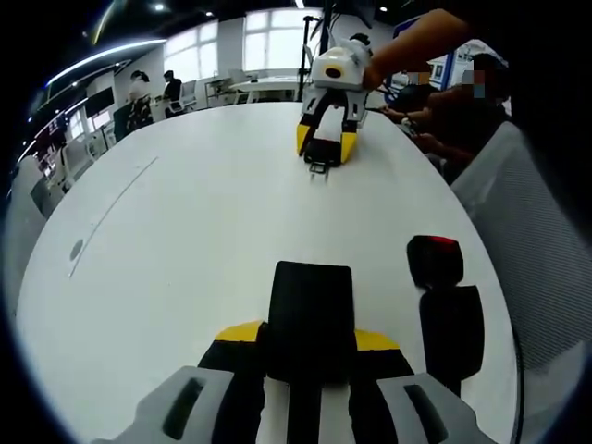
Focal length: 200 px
Input: Report the point-to-point distance between the point at (383, 294) and the point at (246, 303). Give it in meters. Reply in plain English.
Output: From the point at (383, 294) to the point at (246, 303) it is 0.110m.
Input: Which object lies further away from the lens, the point at (436, 245) or the point at (361, 179)? Reply in plain English.
Output: Of the point at (436, 245) and the point at (361, 179), the one farther from the camera is the point at (361, 179).
Input: nearer the camera? the point at (380, 127) or the point at (469, 227)
Reply in plain English.
Output: Of the point at (469, 227) and the point at (380, 127), the one nearer the lens is the point at (469, 227).
Input: Distance of the point at (469, 227) relative to the point at (436, 245), in meters? Reply in plain English.
Output: The segment joining the point at (436, 245) and the point at (469, 227) has a length of 0.142m.
Input: 0.17m — is the point at (430, 193) closer than that to the camera? Write 1 for yes and 0 for no.
Output: 0
Input: Give me the range from the camera to the point at (246, 303). Give it in meters. Reply in plain English.
Output: In this image, the depth of the point at (246, 303) is roughly 0.138m.
